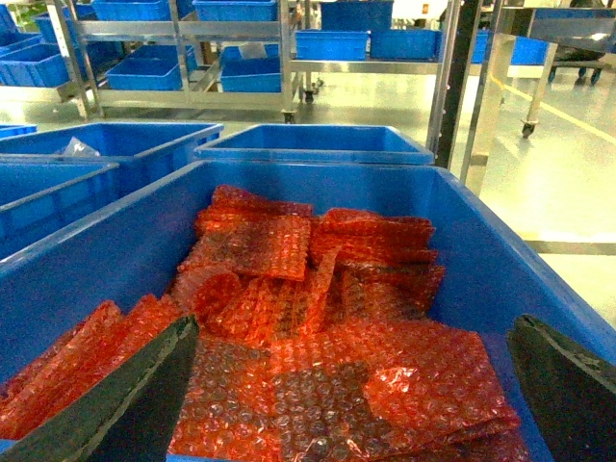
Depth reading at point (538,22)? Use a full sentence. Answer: The distance between the camera and point (538,22) comes out to 610mm.
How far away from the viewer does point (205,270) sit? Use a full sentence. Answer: Point (205,270) has a depth from the camera of 376mm.
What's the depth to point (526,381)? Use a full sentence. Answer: The camera is separated from point (526,381) by 94mm.
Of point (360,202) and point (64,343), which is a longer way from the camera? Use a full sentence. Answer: Of the pair point (360,202) and point (64,343), the one farther out is point (360,202).
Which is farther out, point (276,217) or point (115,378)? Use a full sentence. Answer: Comparing point (115,378) and point (276,217), the more distant object is point (276,217).
